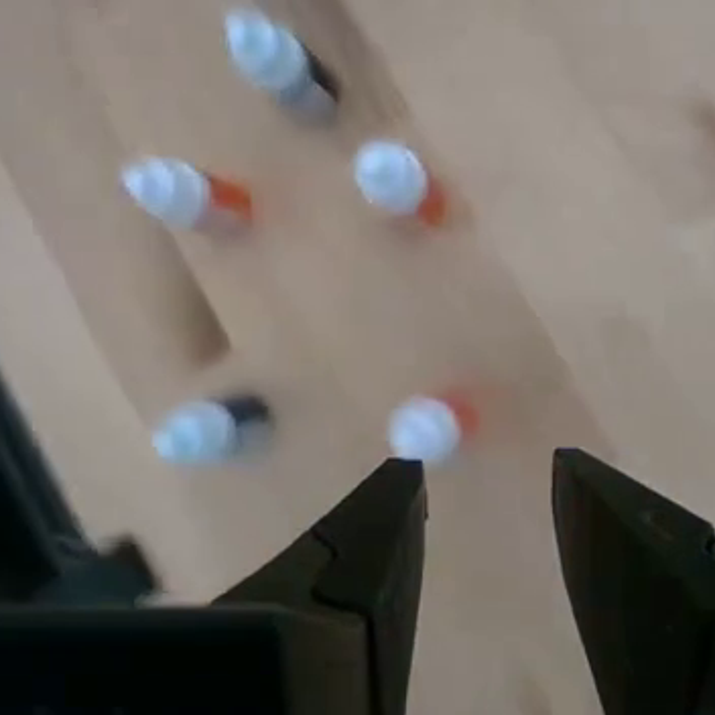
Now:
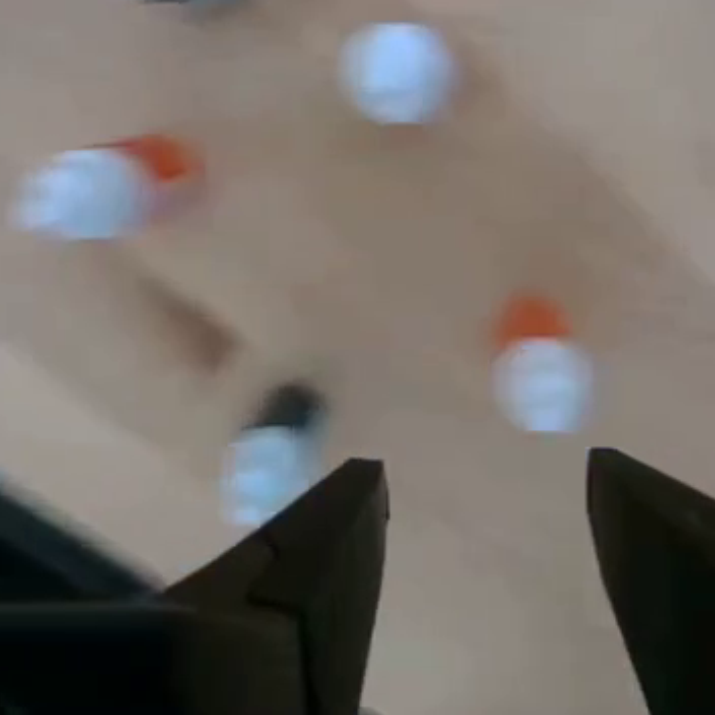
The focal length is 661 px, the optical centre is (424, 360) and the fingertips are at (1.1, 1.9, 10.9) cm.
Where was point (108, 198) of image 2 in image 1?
[182, 200]
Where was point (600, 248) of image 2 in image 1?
[508, 363]
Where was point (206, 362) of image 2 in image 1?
[199, 354]
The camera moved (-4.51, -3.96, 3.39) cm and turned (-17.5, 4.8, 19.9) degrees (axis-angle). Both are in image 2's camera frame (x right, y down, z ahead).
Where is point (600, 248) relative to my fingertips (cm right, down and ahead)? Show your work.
Same point in image 1: (508, 363)
Lens distortion: small
With the camera's turn undone = (508, 363) rotated by (17.5, -4.8, -19.9) degrees = (416, 139)
Shift in x = 416 - 600 = -184 px
Pixels from centre = 416 - 424 = -8 px
Depth = (focal length * move right - pixels from centre * move ahead) / shift = (661 * (-4.51) - (-8) * 3.39) / (-184) = (-2981.11 - (-27.12)) / (-184) = -2953.99 / (-184) = 16.1 cm
Right of the camera = (x - centre x) * depth / focal length = (600 - 424) * 16.1 / 661 = 4.3 cm
Down from the camera = (y - centre y) * depth / focal length = (248 - 360) * 16.1 / 661 = -2.7 cm
Offset = (right, down, depth) - fingertips = (4.3, -2.7, 16.1) - (1.1, 1.9, 10.9) = (3.2, -4.6, 5.2) cm
Would the fingertips close on that exact spot? no
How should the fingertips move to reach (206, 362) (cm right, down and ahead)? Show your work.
Same point in image 1: (199, 354)
Lens distortion: small
With the camera's turn undone = (199, 354) rotated by (17.5, -4.8, -19.9) degrees = (104, 240)
Shift in y = 240 - 362 = -122 px
Pixels from centre = 240 - 360 = -120 px
Depth = (focal length * move down - pixels from centre * move ahead) / shift = (661 * (-3.96) - (-120) * 3.39) / (-122) = (-2617.56 - (-406.8)) / (-122) = -2210.76 / (-122) = 18.1 cm
Right of the camera = (x - centre x) * depth / focal length = (206 - 424) * 18.1 / 661 = -6.0 cm
Down from the camera = (y - centre y) * depth / focal length = (362 - 360) * 18.1 / 661 = 0.1 cm
Offset = (right, down, depth) - fingertips = (-6.0, 0.1, 18.1) - (1.1, 1.9, 10.9) = (-7.1, -1.8, 7.2) cm
Would the fingertips close on that exact spot? no
